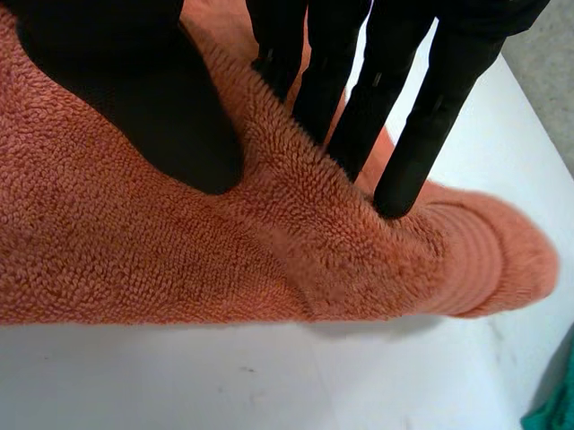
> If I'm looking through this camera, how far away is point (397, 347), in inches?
Approx. 7.7 inches
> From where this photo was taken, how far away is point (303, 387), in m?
Approx. 0.157 meters
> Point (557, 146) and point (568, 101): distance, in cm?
Approx. 6.4 centimeters
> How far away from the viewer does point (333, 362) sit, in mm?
Approx. 170 millimeters
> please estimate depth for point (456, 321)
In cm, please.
Approx. 23.1 centimeters
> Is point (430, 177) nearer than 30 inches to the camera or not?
Yes
